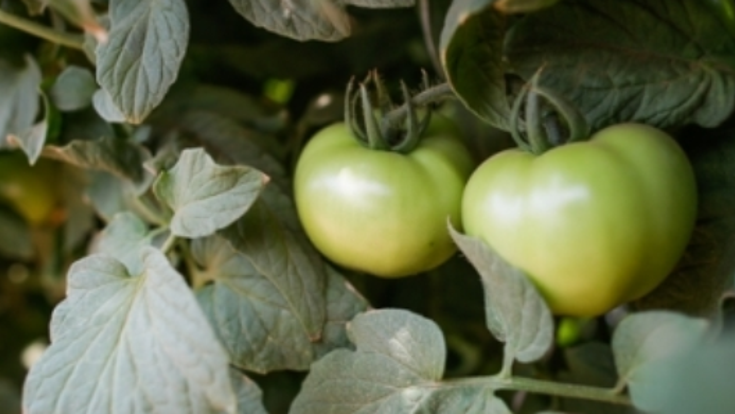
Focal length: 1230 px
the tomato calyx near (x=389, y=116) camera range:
427mm
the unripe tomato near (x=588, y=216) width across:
70mm
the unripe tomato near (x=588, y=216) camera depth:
362mm
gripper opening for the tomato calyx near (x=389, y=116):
38mm
